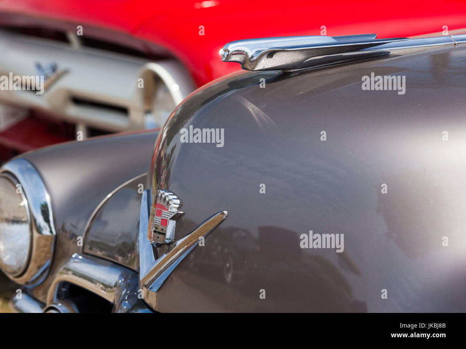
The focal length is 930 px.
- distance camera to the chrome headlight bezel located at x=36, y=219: 1.57 meters.
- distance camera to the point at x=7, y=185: 1.61 meters.
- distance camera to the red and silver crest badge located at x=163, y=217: 1.30 meters.
